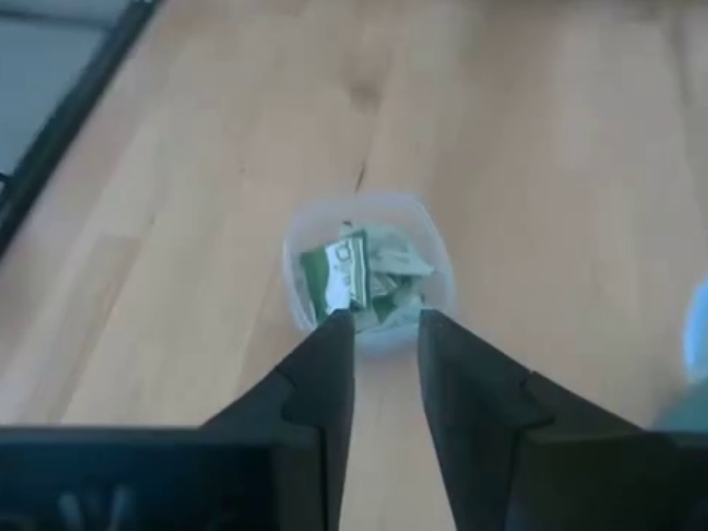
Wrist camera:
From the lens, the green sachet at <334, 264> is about 25.8 centimeters away.
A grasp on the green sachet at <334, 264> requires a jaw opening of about 3.4 centimeters.
